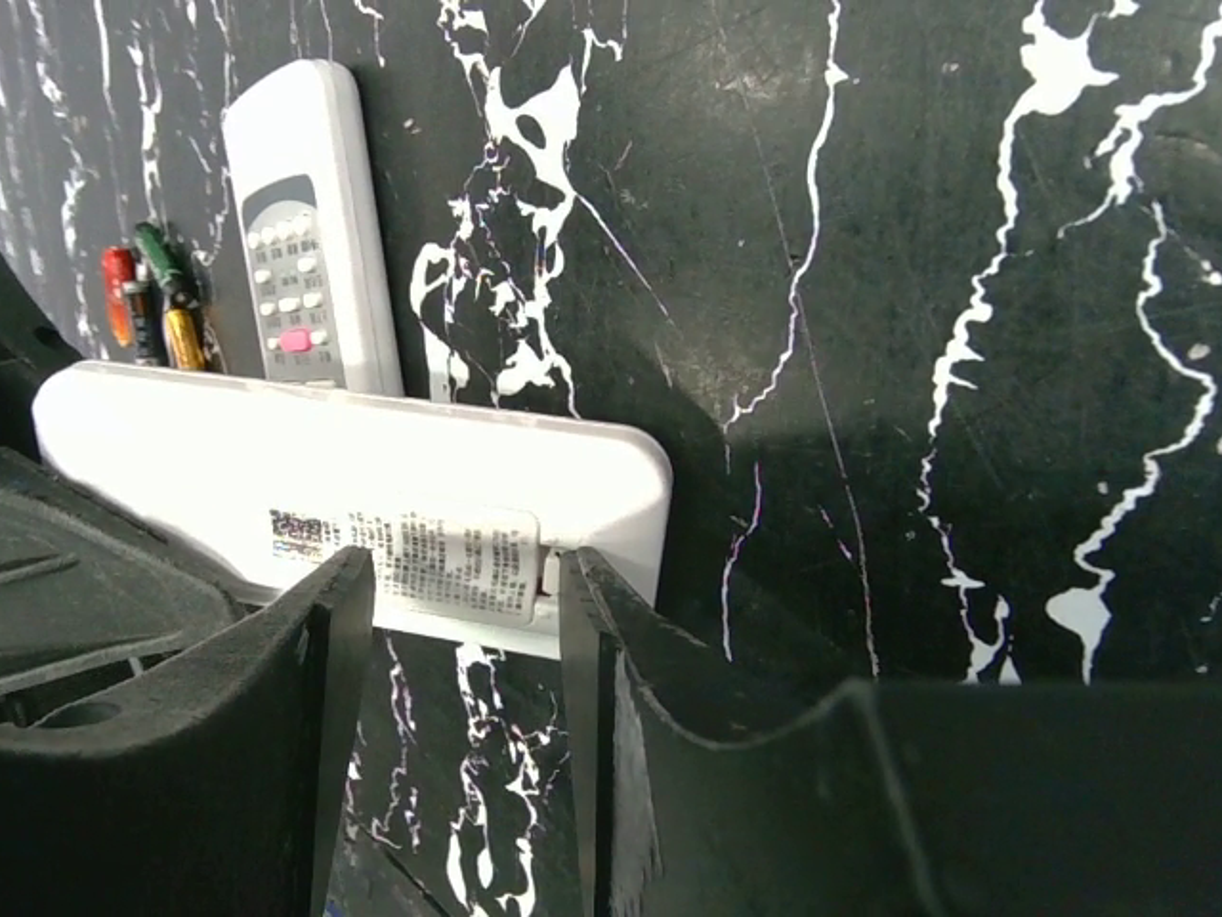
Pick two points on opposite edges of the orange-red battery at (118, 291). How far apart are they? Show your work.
Physical span ≈ 4.2 cm
Edge pixels: (118, 247), (118, 341)
Span in the image = 341 - 247 = 94 px
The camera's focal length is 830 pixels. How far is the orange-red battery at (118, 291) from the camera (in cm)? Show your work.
Depth = focal length · physical span / span in the image = 830 · 4.2 / 94 = 37.1 cm
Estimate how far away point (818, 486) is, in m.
0.14
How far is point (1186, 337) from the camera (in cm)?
9.6
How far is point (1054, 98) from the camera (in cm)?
10.0
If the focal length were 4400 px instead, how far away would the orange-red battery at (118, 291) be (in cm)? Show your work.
Depth = focal length · physical span / span in the image = 4400 · 4.2 / 94 = 196.6 cm
